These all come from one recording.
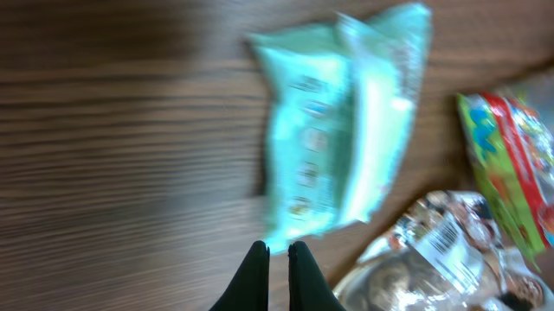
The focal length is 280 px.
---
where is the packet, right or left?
right

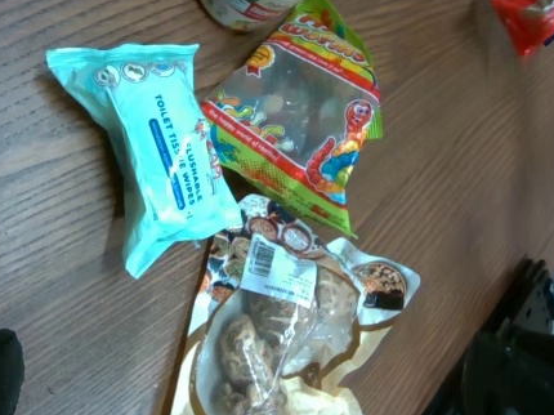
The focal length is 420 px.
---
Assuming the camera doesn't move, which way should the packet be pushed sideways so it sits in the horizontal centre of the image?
right

